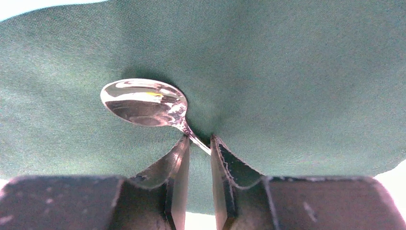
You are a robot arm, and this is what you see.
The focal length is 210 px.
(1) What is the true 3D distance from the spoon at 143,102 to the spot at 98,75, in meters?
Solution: 0.027 m
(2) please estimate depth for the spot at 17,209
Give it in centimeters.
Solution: 3.1 cm
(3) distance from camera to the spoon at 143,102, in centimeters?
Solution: 11.7 cm
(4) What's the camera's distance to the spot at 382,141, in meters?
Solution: 0.185 m
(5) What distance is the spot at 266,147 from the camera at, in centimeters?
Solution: 16.7 cm
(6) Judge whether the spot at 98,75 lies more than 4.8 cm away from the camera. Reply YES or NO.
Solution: YES
